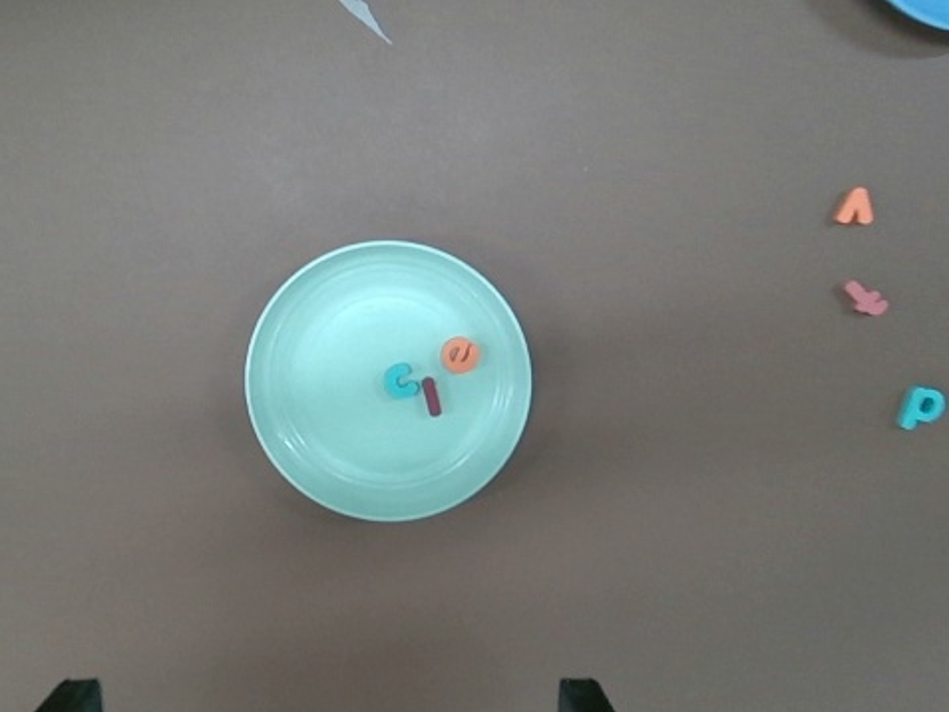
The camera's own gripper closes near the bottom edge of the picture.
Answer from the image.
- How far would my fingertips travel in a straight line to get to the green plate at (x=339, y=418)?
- 39.8 cm
